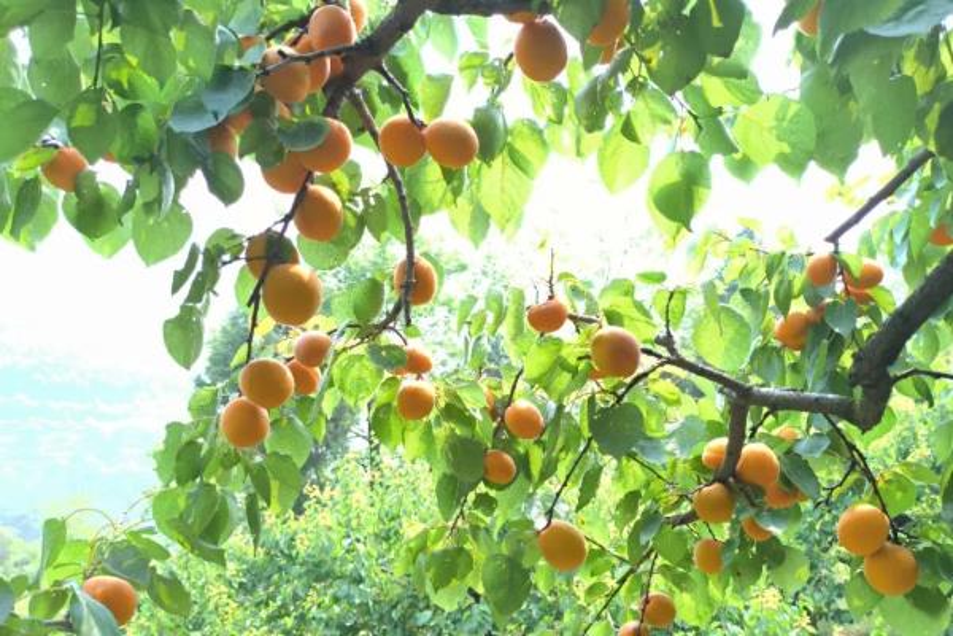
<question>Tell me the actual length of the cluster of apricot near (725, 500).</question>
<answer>approximately 16.2 centimeters</answer>
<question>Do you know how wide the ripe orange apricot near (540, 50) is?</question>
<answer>approximately 4.7 centimeters</answer>
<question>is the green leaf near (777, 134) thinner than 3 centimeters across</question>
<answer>nope</answer>
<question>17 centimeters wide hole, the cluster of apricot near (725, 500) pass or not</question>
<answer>yep</answer>
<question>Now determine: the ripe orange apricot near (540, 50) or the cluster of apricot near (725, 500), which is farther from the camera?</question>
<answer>the cluster of apricot</answer>
